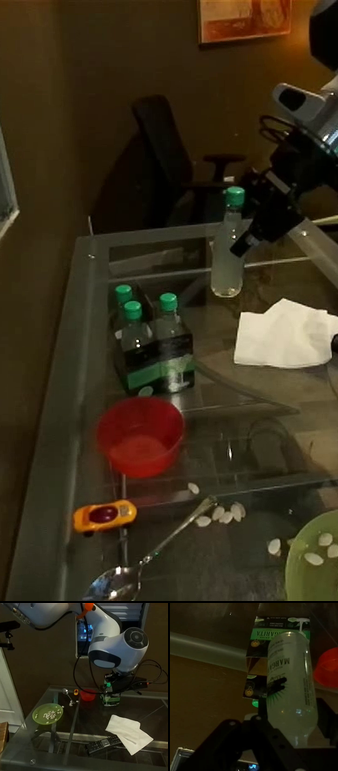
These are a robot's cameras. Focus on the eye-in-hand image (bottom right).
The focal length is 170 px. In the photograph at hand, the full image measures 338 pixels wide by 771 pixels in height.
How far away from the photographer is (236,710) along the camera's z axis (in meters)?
0.514

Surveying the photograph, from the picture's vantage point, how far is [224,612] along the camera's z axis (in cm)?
38.7

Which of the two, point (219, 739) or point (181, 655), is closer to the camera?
point (219, 739)

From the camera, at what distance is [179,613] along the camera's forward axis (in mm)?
418

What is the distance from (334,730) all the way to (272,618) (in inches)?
11.16

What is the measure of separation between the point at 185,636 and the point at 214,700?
199 millimetres

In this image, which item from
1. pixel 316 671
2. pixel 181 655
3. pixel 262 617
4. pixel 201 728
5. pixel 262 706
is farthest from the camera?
pixel 181 655

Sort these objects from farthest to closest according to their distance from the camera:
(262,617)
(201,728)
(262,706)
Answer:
(201,728), (262,617), (262,706)

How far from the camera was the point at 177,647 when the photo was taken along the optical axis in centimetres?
51.6

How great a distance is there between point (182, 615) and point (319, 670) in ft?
1.175

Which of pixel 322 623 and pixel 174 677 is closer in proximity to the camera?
pixel 322 623

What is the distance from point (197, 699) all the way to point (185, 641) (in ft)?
0.558

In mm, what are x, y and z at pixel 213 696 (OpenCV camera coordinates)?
(-124, 30, 525)

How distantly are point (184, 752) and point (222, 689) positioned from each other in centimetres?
20.3

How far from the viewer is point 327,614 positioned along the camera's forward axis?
335mm

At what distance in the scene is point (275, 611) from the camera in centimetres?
35.1

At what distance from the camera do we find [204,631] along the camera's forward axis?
450 mm

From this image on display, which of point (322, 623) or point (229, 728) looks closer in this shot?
point (229, 728)

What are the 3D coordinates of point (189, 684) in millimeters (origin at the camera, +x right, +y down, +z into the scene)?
(-198, -9, 532)

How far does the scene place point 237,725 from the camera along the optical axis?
0.116 meters

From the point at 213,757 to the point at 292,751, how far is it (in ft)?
0.130

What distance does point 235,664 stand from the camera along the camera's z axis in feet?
1.748

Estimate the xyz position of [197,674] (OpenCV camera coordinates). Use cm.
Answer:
(-18.0, -4.0, 54.8)
